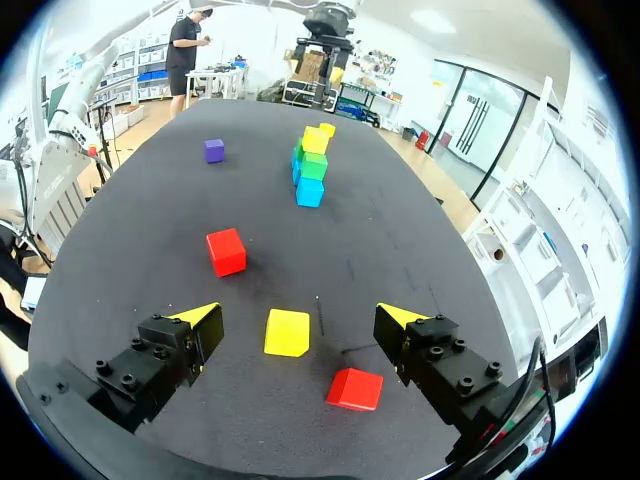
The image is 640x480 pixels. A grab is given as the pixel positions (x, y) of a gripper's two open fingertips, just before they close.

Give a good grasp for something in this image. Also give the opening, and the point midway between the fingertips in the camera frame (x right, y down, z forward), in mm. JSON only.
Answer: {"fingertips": [[253, 332], [314, 340]], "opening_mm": 51, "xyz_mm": [-18, 85, 157]}

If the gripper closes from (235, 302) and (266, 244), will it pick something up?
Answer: No

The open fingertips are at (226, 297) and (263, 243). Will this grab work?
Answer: No

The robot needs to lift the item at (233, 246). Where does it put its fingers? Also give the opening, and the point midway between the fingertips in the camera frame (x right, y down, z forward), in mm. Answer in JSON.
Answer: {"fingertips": [[201, 266], [250, 251]], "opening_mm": 52, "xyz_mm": [-79, 25, 196]}

